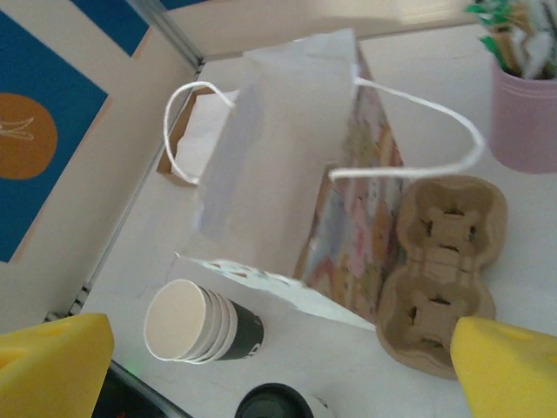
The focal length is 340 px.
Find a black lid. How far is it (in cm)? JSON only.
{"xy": [273, 400], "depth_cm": 32.7}
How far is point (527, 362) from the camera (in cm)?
6.7
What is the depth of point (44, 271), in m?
0.731
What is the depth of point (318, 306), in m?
0.342
